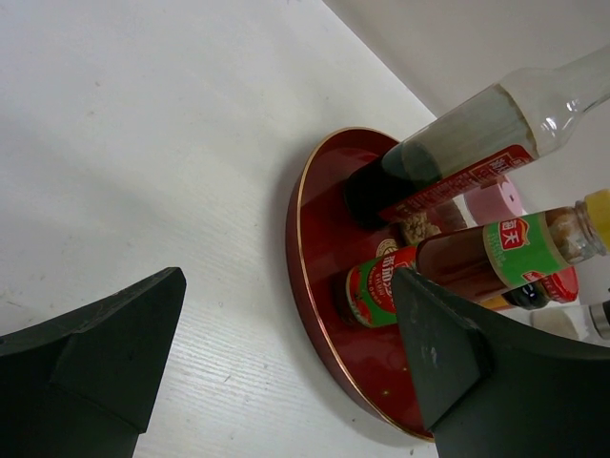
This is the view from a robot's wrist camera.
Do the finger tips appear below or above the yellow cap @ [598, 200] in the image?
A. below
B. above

A. below

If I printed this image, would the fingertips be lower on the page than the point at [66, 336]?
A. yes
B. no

B. no

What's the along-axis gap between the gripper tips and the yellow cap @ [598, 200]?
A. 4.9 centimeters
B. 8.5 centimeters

A. 4.9 centimeters

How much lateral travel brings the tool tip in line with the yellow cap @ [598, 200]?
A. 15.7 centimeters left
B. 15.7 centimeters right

B. 15.7 centimeters right

